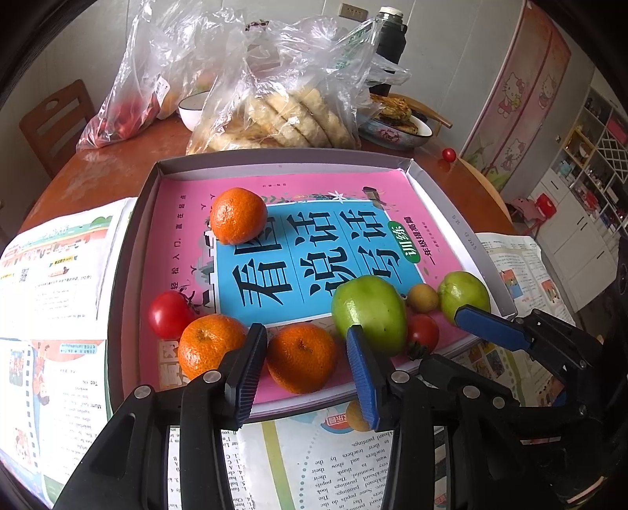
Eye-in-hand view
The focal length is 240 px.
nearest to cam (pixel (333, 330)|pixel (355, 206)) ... pixel (333, 330)
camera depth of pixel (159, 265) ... 15.9cm
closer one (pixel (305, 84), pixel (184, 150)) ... pixel (305, 84)
